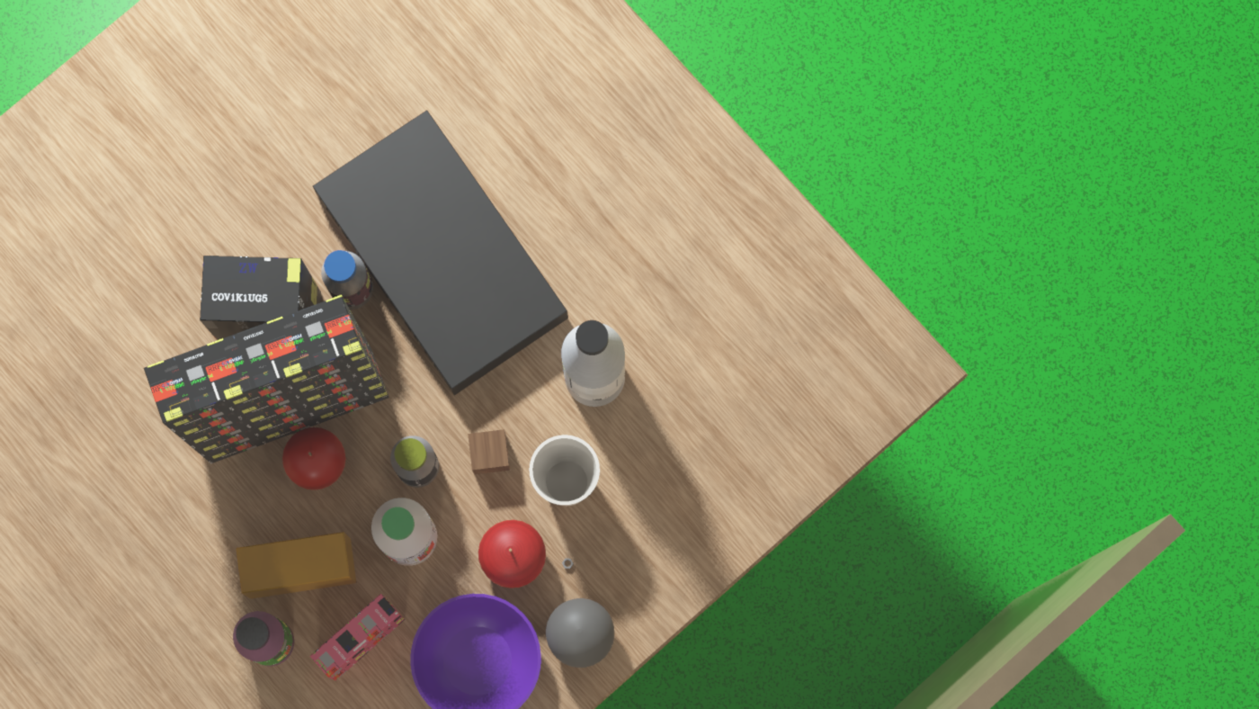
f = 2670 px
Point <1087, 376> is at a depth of 11.4 ft.
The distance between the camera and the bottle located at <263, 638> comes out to 8.2 ft.
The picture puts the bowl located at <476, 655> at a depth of 8.6 ft.
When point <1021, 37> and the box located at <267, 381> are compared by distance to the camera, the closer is the box located at <267, 381>.
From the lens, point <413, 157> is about 8.7 ft away.
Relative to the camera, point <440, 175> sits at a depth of 8.7 ft.
